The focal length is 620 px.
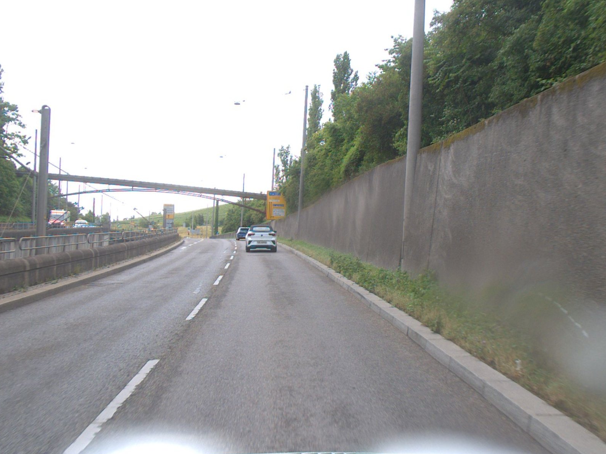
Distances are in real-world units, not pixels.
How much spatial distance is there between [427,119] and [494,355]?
44.6 ft

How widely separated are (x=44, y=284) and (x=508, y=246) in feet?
32.7

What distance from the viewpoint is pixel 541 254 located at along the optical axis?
8169 millimetres

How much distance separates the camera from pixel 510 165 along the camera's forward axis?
9.60 m

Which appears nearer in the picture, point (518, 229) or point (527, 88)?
point (518, 229)

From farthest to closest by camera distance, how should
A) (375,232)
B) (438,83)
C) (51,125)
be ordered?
(375,232)
(438,83)
(51,125)

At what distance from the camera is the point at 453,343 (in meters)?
7.57

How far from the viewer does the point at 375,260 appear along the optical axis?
19648 mm

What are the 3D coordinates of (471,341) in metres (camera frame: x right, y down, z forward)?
(1.92, 1.25, 7.08)

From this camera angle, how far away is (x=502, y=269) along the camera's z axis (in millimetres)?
9461

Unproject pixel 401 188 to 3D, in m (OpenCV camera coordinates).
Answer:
(2.75, -1.03, 17.29)

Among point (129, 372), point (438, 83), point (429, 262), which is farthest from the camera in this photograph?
point (438, 83)

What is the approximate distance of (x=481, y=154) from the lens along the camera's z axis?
11003 millimetres

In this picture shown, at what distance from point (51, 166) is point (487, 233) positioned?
1109 centimetres

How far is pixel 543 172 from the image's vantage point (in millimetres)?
8444

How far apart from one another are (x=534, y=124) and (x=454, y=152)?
392cm

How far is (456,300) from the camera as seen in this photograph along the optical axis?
30.9ft

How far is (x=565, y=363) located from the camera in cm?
601

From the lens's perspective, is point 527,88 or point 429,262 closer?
point 527,88

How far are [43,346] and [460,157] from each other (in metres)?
8.30

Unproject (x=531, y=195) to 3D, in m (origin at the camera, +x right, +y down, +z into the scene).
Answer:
(3.23, -0.43, 8.71)

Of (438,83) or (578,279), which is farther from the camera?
(438,83)

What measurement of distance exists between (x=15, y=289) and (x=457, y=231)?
28.8ft
